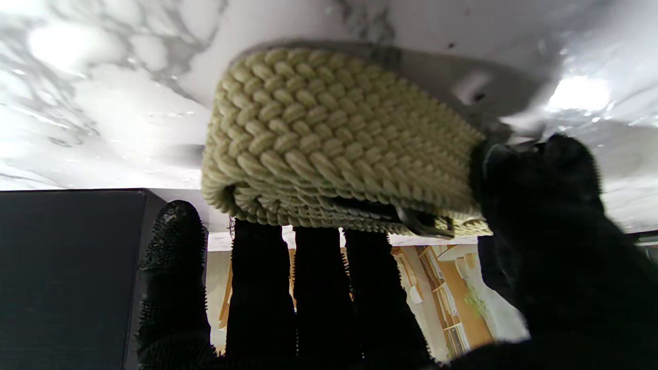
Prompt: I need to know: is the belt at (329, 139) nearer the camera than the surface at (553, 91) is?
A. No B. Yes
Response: B.

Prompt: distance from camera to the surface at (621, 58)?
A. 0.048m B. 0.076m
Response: B.

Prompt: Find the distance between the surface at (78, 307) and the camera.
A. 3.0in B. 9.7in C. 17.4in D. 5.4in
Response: D.

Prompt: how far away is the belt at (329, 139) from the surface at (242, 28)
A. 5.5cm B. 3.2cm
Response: B.

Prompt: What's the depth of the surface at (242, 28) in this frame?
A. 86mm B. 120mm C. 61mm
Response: C.

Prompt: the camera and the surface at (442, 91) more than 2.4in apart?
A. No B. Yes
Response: B.

